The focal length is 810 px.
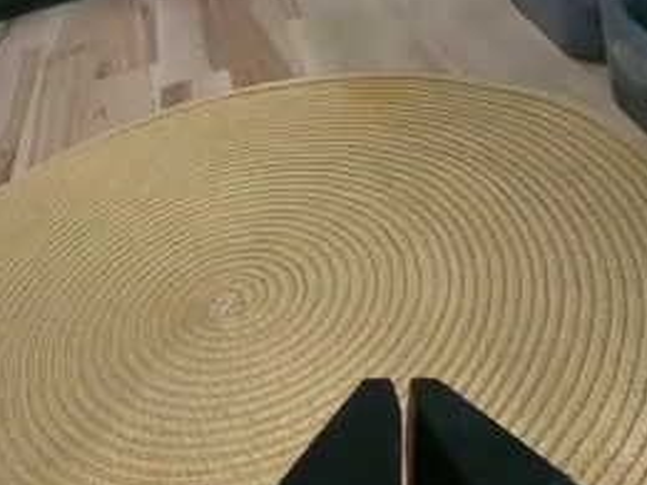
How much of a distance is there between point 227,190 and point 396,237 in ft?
0.317

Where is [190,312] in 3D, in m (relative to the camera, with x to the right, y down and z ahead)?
(-0.054, 0.028, 0.325)

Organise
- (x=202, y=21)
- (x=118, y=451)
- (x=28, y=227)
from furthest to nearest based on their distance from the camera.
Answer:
(x=202, y=21) → (x=28, y=227) → (x=118, y=451)

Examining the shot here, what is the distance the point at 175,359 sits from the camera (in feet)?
1.003

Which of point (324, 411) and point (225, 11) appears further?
point (225, 11)

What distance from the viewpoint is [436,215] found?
340 millimetres

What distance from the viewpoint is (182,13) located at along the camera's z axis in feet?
1.937

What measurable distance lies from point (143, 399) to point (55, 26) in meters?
0.428

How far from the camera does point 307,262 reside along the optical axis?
0.334 metres

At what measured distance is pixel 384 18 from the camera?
0.512 m

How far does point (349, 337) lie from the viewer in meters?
0.295

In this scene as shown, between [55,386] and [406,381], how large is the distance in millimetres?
135

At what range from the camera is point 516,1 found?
485mm

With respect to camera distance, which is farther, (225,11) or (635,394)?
(225,11)

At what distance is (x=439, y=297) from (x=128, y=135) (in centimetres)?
22.9

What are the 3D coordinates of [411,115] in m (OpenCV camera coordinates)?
(0.044, -0.063, 0.408)

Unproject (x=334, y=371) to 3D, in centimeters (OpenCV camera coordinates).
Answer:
(0.4, 4.5, 28.3)

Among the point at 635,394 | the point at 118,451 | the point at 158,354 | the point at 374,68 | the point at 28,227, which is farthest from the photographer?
the point at 374,68

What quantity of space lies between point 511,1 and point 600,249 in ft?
0.792

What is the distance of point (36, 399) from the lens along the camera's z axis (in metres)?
0.304

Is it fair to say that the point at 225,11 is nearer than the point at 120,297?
No

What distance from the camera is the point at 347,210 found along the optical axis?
0.357m

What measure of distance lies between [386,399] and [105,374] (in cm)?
22.9
